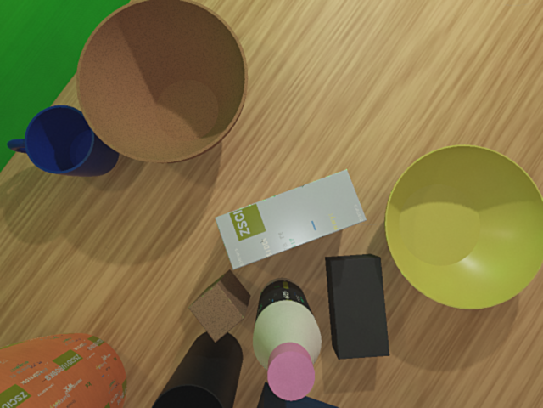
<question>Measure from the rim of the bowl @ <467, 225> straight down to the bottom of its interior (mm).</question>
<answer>47mm.</answer>
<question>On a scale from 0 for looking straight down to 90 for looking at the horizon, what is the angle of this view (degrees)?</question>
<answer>4°.</answer>
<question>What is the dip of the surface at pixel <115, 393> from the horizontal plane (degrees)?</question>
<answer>77°.</answer>
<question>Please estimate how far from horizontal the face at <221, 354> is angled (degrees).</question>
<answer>90°.</answer>
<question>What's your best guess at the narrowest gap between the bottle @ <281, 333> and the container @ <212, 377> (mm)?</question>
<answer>44mm.</answer>
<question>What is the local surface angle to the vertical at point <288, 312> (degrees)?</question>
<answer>25°.</answer>
